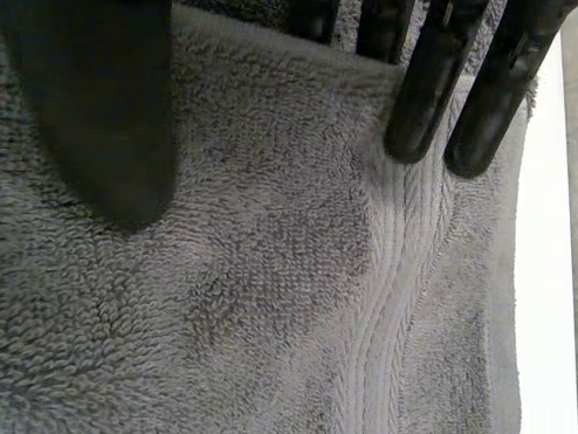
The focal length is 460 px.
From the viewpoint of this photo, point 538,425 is 439 mm away.
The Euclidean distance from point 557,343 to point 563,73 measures 435 mm.
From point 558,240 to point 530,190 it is 101 mm.
